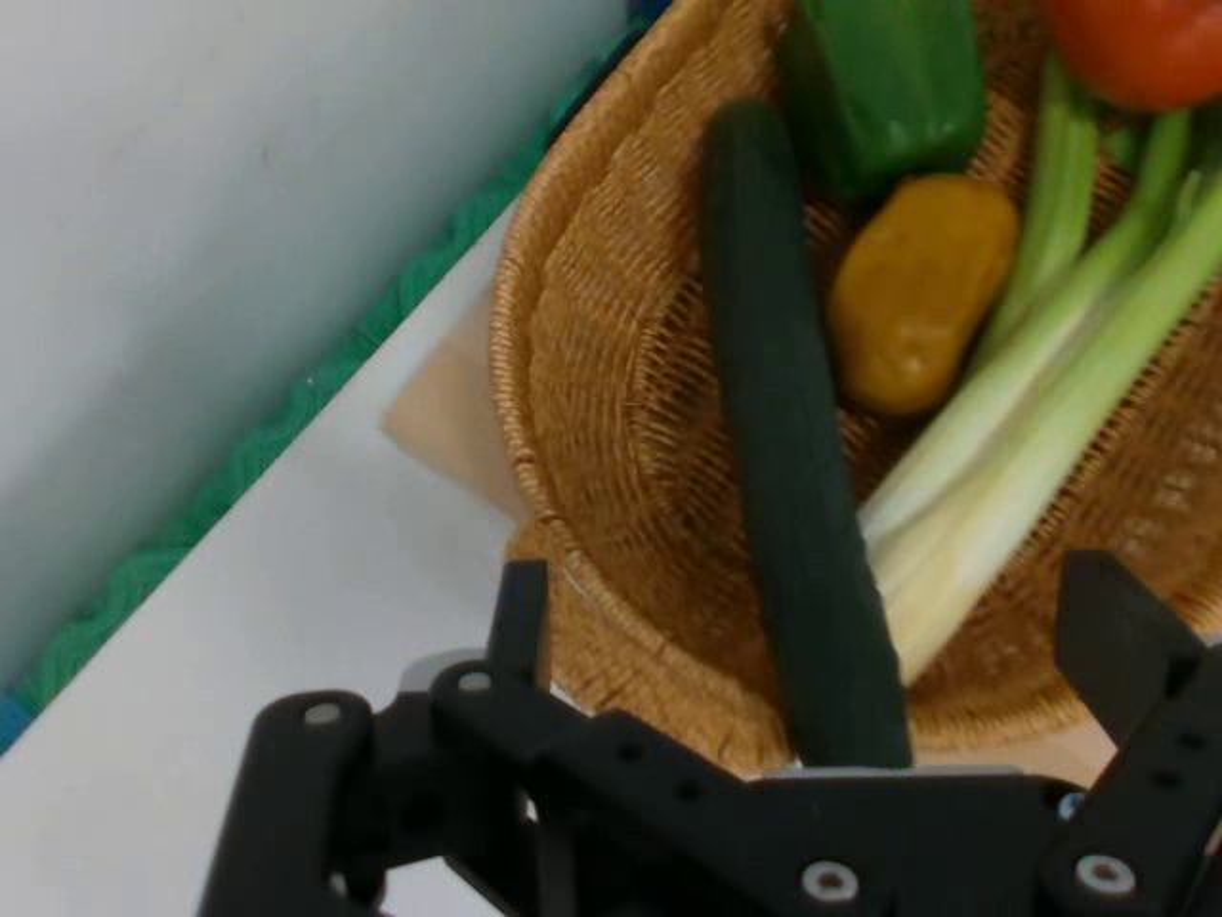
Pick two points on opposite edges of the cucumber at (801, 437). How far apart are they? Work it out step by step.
Real size ≈ 3.4 cm
Edges: (734, 451), (839, 430)
Apparent size = √((839 - 734)² + (451 - 430)²) = 107 px
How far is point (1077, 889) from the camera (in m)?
0.091
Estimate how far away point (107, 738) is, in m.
0.438
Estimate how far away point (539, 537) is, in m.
0.355
